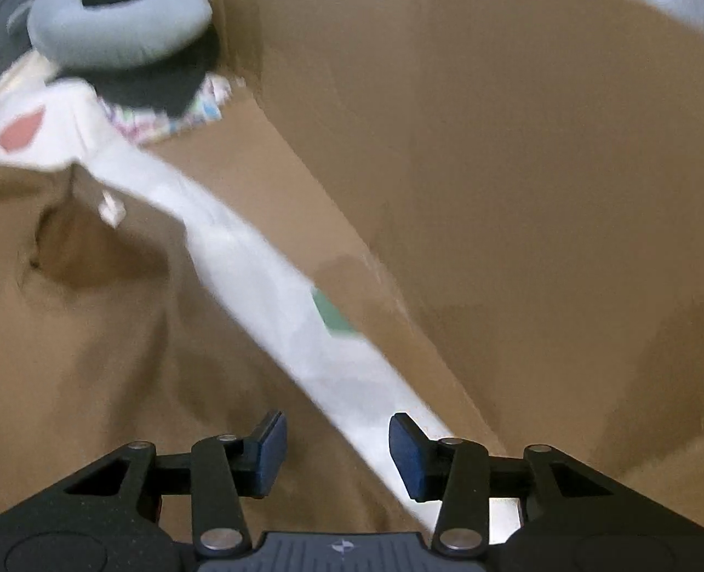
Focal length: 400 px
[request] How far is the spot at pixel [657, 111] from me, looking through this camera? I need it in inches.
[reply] 3.0 inches
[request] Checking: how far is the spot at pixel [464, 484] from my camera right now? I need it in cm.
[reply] 7.0 centimeters
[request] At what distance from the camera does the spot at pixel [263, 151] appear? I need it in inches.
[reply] 15.2 inches
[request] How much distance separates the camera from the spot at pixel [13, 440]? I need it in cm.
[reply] 15.8 centimeters
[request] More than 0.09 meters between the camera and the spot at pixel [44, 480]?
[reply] yes
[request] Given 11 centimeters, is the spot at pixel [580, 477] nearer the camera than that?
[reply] yes
